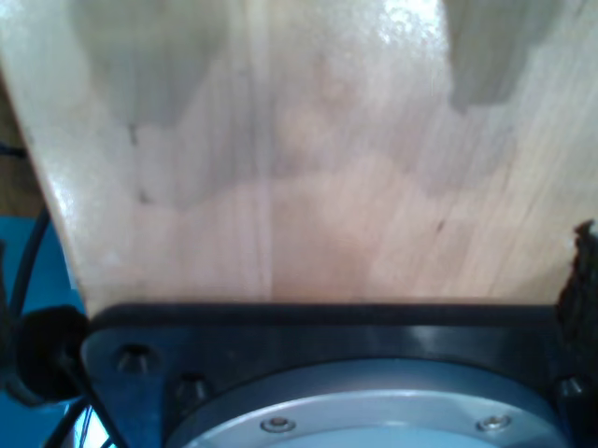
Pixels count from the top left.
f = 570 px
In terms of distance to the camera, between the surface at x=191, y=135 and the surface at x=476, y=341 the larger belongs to the surface at x=476, y=341.
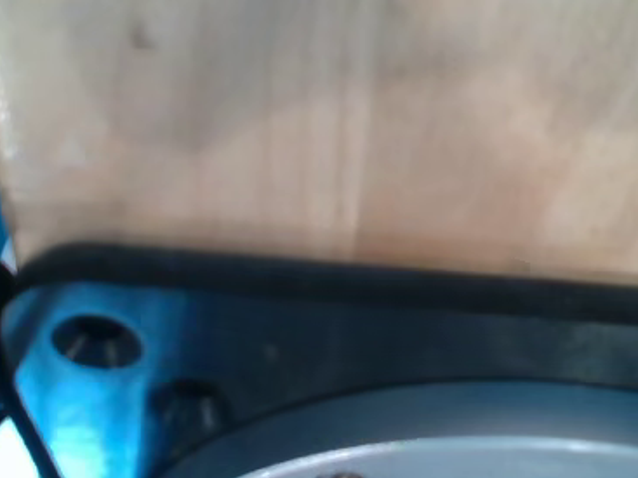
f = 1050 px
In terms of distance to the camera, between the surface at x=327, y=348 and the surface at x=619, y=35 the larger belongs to the surface at x=327, y=348.
